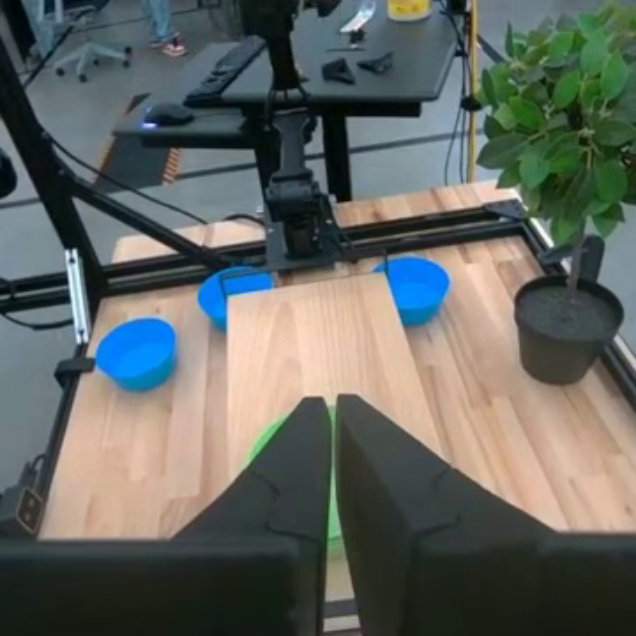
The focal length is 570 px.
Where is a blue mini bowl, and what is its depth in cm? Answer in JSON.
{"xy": [241, 280], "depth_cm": 90.8}
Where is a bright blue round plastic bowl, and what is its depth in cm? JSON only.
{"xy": [135, 355], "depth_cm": 85.3}
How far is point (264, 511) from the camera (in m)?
0.062
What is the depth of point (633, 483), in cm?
61.4
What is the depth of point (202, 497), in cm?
67.7
